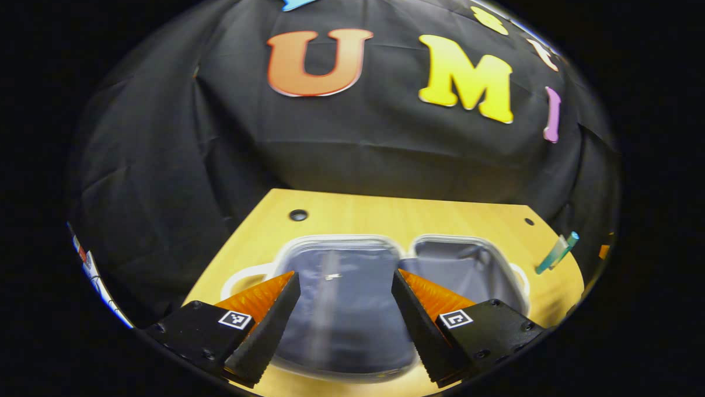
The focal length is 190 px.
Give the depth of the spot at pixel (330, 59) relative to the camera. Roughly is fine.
Close to 0.38 m.
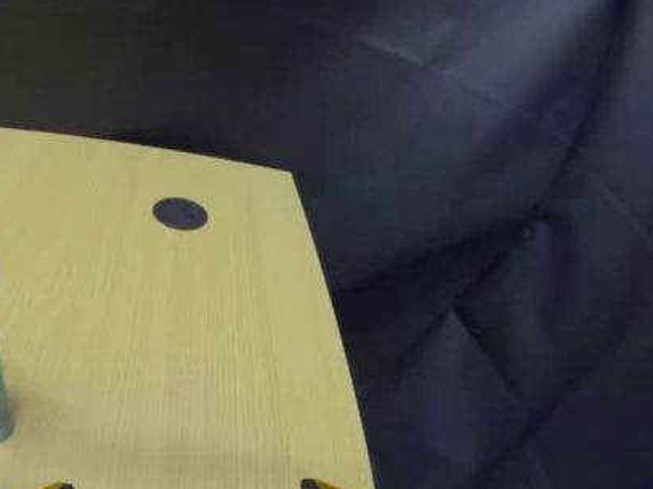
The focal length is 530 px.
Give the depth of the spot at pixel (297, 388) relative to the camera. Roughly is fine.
Close to 0.39 m.
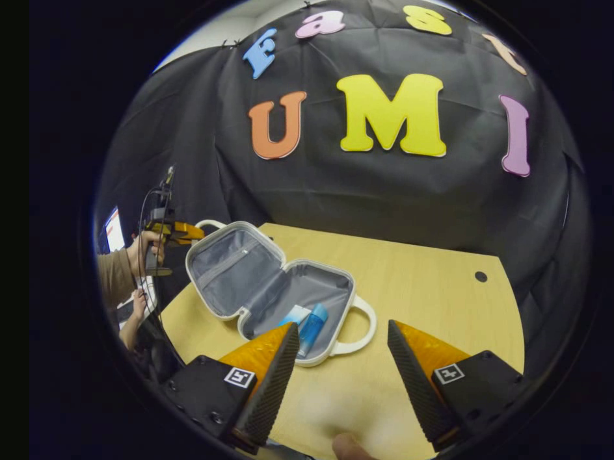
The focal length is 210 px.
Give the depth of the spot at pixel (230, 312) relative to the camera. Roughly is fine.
Close to 0.44 m.
